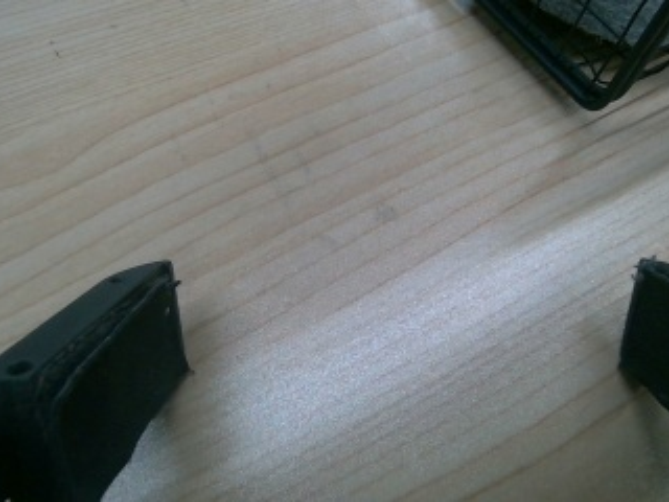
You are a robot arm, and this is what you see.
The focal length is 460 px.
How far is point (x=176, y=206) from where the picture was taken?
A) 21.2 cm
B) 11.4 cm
B) 11.4 cm
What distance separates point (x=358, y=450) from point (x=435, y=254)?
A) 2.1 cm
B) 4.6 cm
B) 4.6 cm
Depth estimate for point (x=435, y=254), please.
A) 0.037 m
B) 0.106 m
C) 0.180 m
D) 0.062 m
B) 0.106 m
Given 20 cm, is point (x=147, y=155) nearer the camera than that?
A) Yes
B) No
A) Yes
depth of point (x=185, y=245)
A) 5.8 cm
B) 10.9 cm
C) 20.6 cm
B) 10.9 cm
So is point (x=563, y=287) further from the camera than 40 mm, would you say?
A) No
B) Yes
B) Yes
